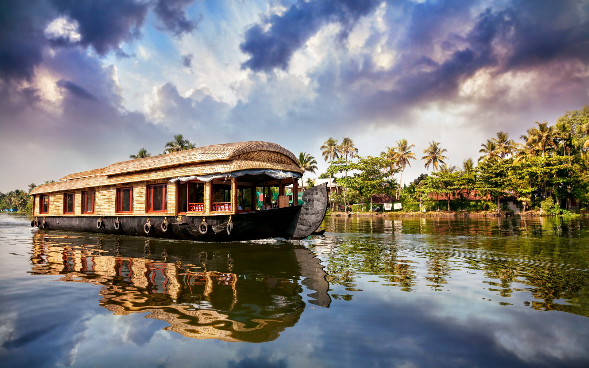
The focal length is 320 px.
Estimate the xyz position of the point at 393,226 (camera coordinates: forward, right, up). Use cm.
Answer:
(1969, 610, -261)

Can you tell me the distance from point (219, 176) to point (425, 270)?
21.6 ft

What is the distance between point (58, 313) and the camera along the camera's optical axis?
3.83 metres

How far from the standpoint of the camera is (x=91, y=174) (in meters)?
16.4

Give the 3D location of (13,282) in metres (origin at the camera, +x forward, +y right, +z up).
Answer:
(5.35, -4.72, -1.65)

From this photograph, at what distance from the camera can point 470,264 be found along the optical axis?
6574 mm

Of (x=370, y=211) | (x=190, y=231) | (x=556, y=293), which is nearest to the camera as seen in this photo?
(x=556, y=293)

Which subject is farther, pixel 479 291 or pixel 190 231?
pixel 190 231

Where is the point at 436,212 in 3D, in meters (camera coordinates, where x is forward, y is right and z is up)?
(37.22, 16.56, -3.39)

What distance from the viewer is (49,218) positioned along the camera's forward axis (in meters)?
17.9

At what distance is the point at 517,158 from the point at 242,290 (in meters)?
40.6

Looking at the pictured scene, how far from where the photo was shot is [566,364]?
2.68 m

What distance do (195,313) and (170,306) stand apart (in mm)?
478

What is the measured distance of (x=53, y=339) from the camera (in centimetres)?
314

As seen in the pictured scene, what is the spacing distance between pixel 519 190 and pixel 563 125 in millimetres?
8515

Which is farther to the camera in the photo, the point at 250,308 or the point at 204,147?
the point at 204,147

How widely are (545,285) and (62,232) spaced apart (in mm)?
19546

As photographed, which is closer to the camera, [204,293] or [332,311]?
[332,311]

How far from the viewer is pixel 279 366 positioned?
2.67m

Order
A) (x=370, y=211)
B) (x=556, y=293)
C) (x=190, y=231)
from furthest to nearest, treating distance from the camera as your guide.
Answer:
1. (x=370, y=211)
2. (x=190, y=231)
3. (x=556, y=293)

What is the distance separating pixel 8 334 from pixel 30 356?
75cm

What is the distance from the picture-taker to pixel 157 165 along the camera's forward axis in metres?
11.9

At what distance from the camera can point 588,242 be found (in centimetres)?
966
